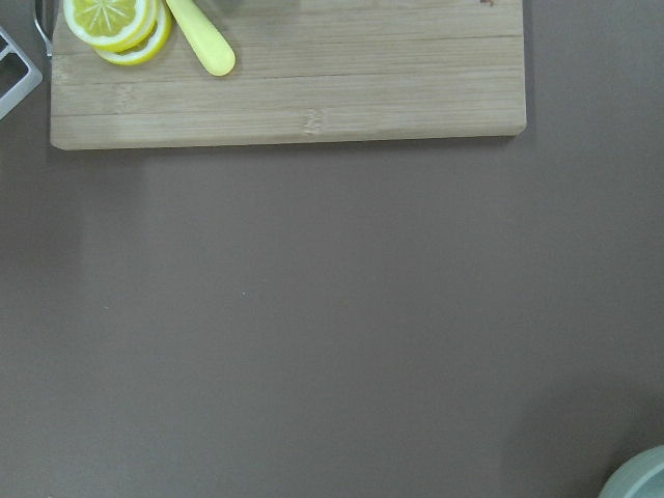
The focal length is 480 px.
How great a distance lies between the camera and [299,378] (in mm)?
340

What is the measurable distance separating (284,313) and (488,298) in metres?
0.143

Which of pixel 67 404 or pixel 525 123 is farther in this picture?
pixel 67 404

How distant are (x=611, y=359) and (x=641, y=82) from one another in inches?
7.69

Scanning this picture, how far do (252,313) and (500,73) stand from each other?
23.8cm

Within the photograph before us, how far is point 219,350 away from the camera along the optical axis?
0.344 meters

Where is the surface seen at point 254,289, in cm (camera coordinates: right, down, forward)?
(-5.5, 2.7, 34.4)

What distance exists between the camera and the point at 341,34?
1.087 ft

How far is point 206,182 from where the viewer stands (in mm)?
349

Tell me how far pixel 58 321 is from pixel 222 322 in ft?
0.395

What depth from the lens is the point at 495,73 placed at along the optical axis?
1.072 ft

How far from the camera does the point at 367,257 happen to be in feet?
1.121

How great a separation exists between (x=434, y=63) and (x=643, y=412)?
279mm

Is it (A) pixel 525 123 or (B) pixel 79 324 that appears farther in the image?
(B) pixel 79 324

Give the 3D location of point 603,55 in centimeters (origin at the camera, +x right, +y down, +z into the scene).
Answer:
(19.1, -13.9, 34.0)

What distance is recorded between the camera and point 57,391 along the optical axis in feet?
1.140

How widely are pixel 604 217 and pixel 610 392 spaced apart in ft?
0.397

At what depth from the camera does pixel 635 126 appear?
1.106 feet

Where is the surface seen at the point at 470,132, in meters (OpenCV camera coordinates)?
(0.094, -0.082, 0.330)

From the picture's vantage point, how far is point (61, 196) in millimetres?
353
